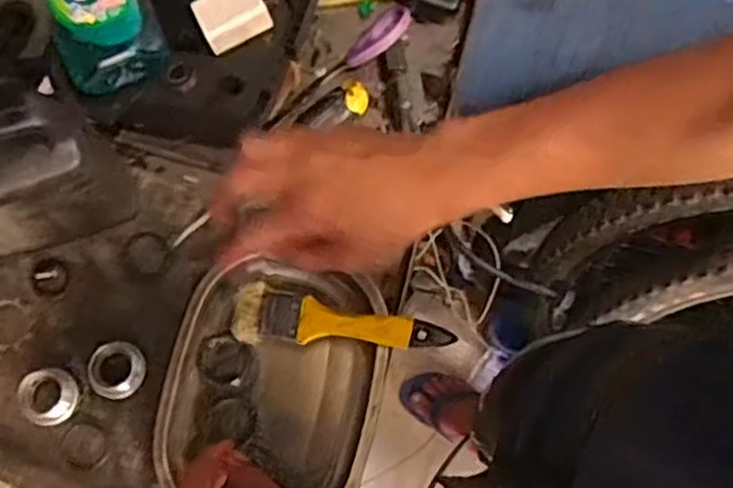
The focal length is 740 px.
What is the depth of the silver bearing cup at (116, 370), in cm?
57.1
